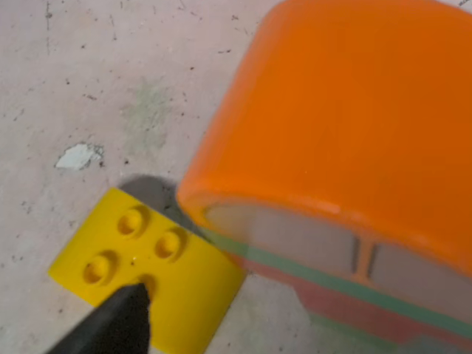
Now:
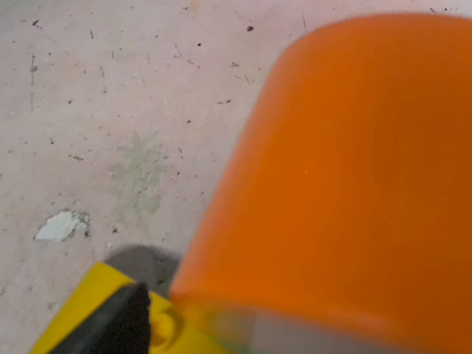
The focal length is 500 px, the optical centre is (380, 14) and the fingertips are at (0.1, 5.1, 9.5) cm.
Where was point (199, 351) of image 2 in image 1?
[202, 257]
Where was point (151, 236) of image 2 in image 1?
[158, 168]
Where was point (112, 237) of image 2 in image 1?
[124, 167]
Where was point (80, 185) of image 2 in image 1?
[94, 121]
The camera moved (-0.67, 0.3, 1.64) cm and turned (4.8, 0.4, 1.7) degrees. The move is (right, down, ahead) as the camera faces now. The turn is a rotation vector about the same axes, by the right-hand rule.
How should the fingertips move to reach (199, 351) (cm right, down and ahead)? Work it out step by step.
Same point in image 1: (202, 257)
Lens distortion: small, but non-square pixels can throw off triangulation
Estimated depth ≈ 15.2 cm
Right of the camera ≈ -5.5 cm
Down from the camera ≈ 9.6 cm
From the fingertips = (right, down, depth) - fingertips = (-5.5, 9.6, 15.2) - (0.1, 5.1, 9.5) = (-5.6, 4.5, 5.7) cm
Between the fingers? no
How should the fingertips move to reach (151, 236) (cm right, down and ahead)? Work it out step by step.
Same point in image 1: (158, 168)
Lens distortion: small, but non-square pixels can throw off triangulation
Estimated depth ≈ 18.8 cm
Right of the camera ≈ -8.7 cm
Down from the camera ≈ 7.8 cm
From the fingertips = (right, down, depth) - fingertips = (-8.7, 7.8, 18.8) - (0.1, 5.1, 9.5) = (-8.8, 2.7, 9.3) cm
Between the fingers? no
